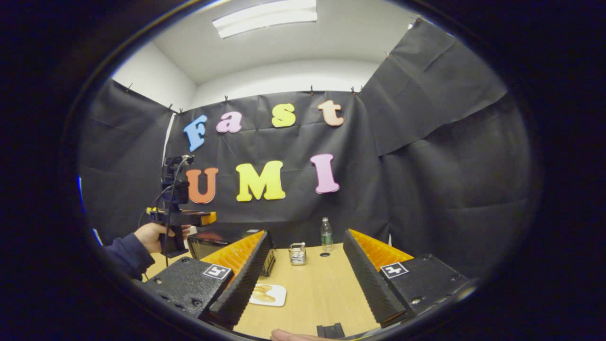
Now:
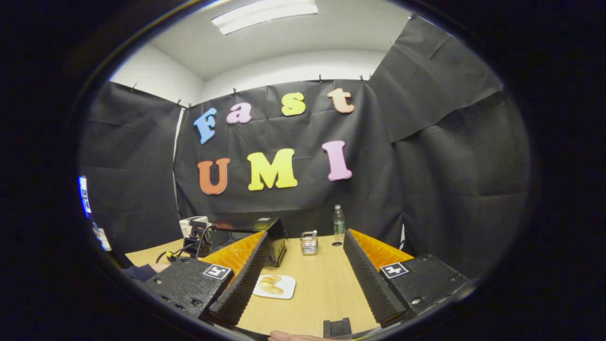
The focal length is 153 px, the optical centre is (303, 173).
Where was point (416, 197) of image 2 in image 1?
[402, 209]
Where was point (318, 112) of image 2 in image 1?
[308, 125]
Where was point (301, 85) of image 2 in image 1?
[293, 96]
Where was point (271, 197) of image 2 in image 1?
[259, 208]
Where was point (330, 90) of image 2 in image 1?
[320, 102]
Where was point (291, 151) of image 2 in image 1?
[280, 163]
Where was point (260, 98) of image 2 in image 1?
[251, 108]
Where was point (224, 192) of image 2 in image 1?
[212, 202]
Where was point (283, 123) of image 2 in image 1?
[273, 134]
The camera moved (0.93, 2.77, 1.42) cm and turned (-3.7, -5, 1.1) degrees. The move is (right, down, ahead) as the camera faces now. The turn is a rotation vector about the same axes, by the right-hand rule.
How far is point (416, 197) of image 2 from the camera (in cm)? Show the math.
In image 1: (402, 209)
Lens distortion: too large to triangulate
Estimated depth ≈ 75.7 cm
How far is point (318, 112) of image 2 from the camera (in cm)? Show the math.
In image 1: (308, 125)
Lens distortion: too large to triangulate
Estimated depth ≈ 110.9 cm
